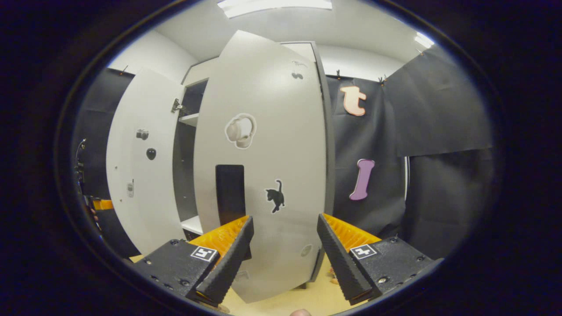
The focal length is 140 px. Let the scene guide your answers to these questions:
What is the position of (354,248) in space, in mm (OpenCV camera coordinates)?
(51, 68, 68)

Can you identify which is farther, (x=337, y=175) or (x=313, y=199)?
(x=337, y=175)

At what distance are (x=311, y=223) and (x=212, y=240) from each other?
0.27 metres

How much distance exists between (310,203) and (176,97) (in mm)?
608

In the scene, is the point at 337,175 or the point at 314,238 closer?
the point at 314,238

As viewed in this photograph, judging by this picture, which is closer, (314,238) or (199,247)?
(199,247)

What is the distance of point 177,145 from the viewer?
1.493ft

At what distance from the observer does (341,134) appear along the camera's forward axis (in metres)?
0.80

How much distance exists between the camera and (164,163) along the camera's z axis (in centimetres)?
37.0

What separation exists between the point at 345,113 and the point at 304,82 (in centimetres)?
62.3

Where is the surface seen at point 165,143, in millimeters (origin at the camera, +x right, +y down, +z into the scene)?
(-411, -68, 367)

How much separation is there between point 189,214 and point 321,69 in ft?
2.58

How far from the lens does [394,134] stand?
706 millimetres

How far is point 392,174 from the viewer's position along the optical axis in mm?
711

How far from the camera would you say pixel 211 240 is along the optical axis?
8.8 cm

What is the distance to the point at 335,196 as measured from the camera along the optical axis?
0.80 metres

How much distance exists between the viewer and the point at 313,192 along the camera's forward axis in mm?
304

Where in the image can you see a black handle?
(229, 192)
